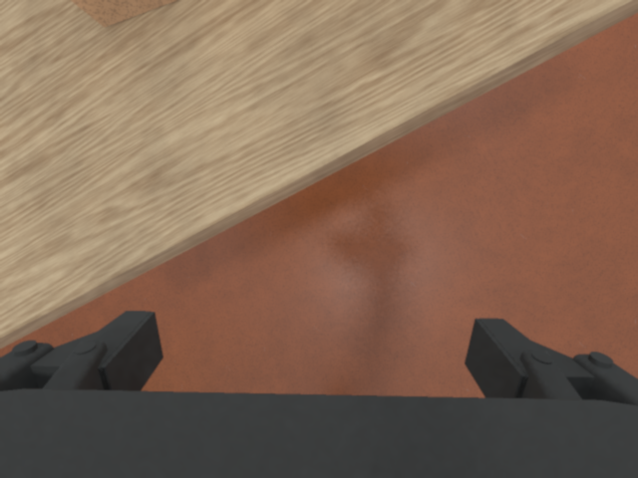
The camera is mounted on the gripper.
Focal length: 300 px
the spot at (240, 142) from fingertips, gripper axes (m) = 0.046 to the left, 0.057 up, 0.110 forward
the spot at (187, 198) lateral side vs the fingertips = left
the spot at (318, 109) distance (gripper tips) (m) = 0.132
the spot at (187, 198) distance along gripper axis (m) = 0.103
